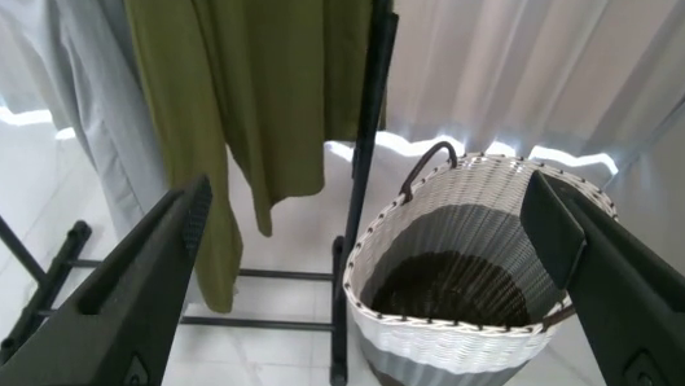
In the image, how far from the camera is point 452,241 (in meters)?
1.033

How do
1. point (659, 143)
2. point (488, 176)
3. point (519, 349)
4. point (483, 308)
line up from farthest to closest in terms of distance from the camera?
1. point (659, 143)
2. point (483, 308)
3. point (488, 176)
4. point (519, 349)

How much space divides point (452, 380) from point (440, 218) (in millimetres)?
368

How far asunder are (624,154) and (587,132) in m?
0.163

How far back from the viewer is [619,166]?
1525 mm

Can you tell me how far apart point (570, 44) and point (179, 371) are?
1.395 m

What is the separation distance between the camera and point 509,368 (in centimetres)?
66.1

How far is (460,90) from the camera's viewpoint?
1.393 metres

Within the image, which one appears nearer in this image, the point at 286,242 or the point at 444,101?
the point at 286,242

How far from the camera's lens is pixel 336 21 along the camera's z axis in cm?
55.5

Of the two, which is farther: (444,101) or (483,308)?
(444,101)

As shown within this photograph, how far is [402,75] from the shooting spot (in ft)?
4.473

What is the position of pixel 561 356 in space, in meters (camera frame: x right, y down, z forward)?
(0.539, 0.404, 1.027)

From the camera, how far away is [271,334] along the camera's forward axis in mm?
1002

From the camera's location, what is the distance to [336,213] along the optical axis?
130.0 cm

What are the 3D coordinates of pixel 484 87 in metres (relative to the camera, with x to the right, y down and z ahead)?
(0.467, -0.349, 1.379)

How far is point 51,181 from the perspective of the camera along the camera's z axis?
125.5cm

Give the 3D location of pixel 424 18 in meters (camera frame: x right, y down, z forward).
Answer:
(0.239, -0.513, 1.227)

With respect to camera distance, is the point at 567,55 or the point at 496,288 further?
the point at 567,55

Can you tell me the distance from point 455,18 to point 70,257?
125.4cm

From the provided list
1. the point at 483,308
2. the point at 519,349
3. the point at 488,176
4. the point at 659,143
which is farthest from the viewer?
the point at 659,143

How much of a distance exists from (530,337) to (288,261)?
71.0 cm

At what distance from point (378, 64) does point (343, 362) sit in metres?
0.670
